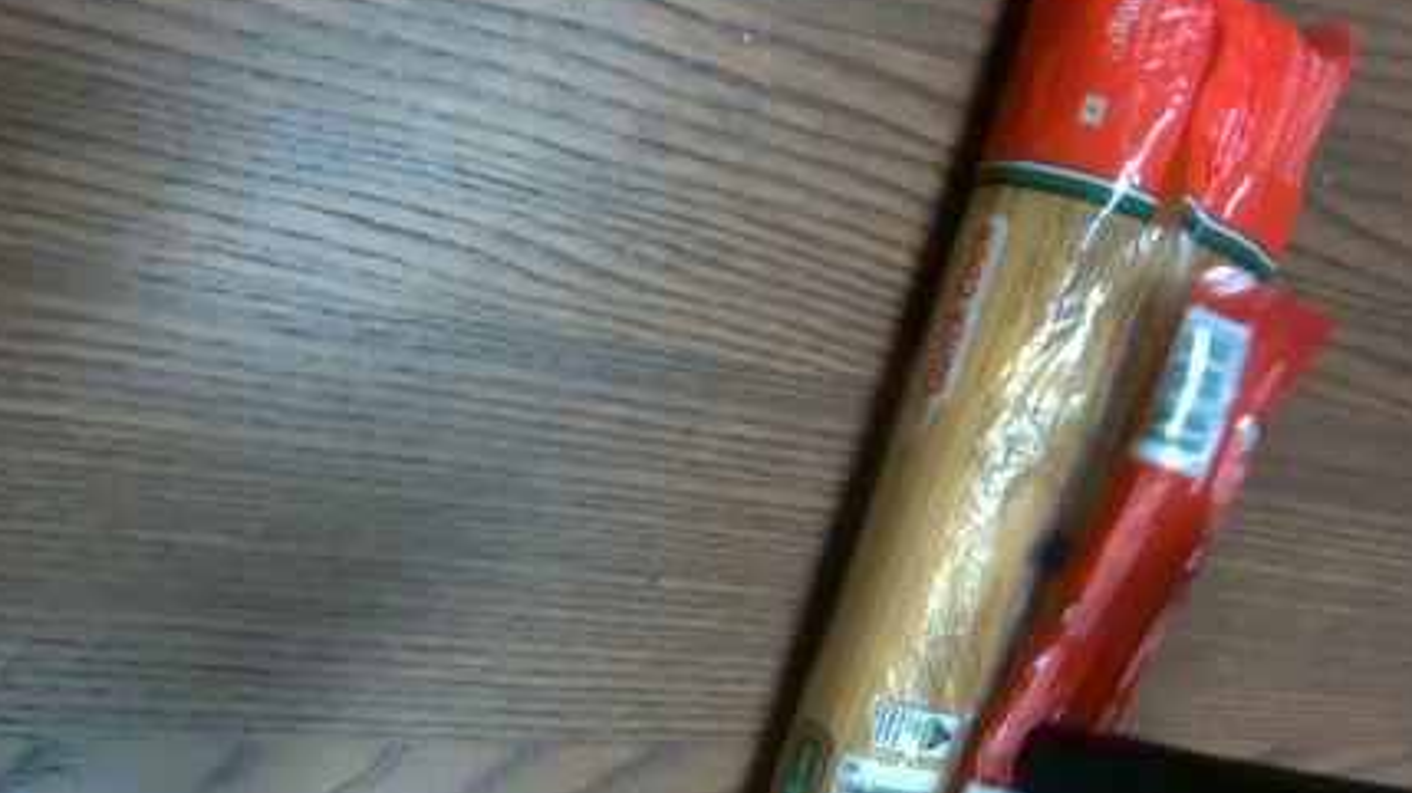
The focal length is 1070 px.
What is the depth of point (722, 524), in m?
0.24
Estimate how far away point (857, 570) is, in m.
0.25
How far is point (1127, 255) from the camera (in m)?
0.23
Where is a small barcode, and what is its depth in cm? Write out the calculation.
Position in the image: (1206, 360)
Opposite edges: (1169, 468), (1224, 317)
Apparent size = sqrt((1224 - 1169)**2 + (468 - 317)**2) = 161 px
Physical size ~ 3.5 cm
Distance from the camera = focal length * physical size / apparent size = 1070 * 3.5 / 161 = 23.3 cm
